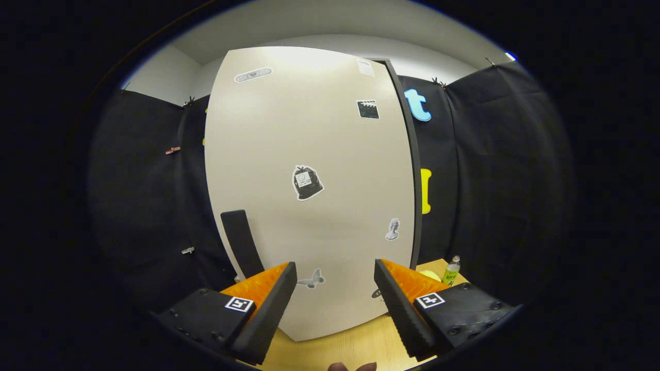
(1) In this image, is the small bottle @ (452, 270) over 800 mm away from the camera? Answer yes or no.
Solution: no
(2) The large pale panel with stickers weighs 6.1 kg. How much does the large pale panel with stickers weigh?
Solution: 6.1 kg
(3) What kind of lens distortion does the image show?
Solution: Strong fisheye distortion
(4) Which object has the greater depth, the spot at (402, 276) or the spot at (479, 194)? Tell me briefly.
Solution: the spot at (479, 194)
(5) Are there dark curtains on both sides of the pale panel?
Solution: Yes, there are
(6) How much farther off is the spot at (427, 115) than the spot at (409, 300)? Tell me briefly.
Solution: 814 mm, approximately.
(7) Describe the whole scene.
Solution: A wide fisheye view shows a large pale panel with several black, grey and white stickers on it, surrounded by black curtains. Two black and orange gripper fingers reach in from the bottom, above a light wooden surface. Colourful letter shapes and a small bottle are visible to the right of the panel.
